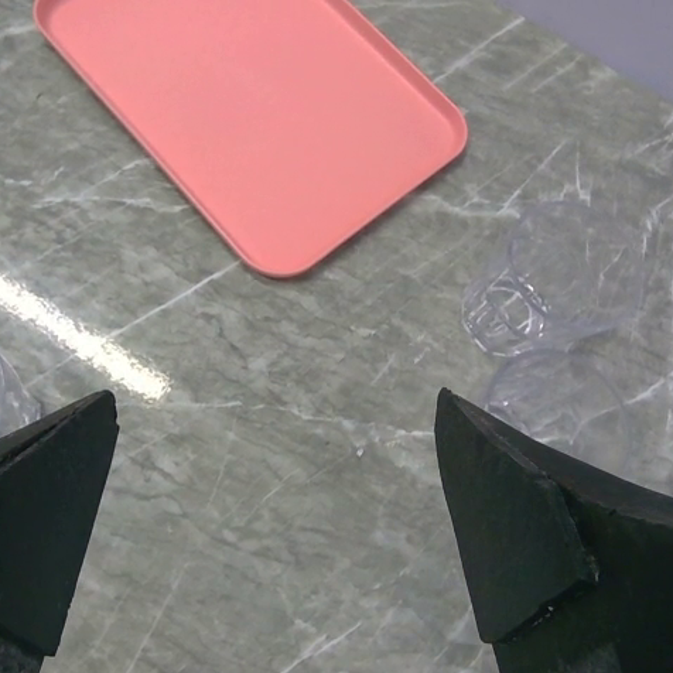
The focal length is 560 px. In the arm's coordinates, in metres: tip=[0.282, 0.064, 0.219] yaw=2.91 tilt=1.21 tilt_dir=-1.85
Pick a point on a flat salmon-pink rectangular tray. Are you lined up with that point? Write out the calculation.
Flat salmon-pink rectangular tray: pixel (253, 113)
Going straight down, the gripper lands at: (246, 476)
Error right in the image ~ -0.002 m
Error up in the image ~ 0.272 m
Image right, in the arm's axes = (cos(yaw), sin(yaw)) = (cos(2.91), sin(2.91)) = (-0.973, 0.230)
Image up, in the arm's axes = (-sin(yaw), cos(yaw)) = (-0.230, -0.973)
Move = error right * image right + error up * image up = -0.002 * (-0.973, 0.230) + 0.272 * (-0.230, -0.973) = (-0.061, -0.265) m
New position = tip + move = (0.282, 0.064) + (-0.061, -0.265) = (0.221, -0.201) m
Distance to move = sqrt((-0.061)**2 + (-0.265)**2) = 0.272 m
Lined up (within 0.02 m)? 0.272 >= 0.02, so no
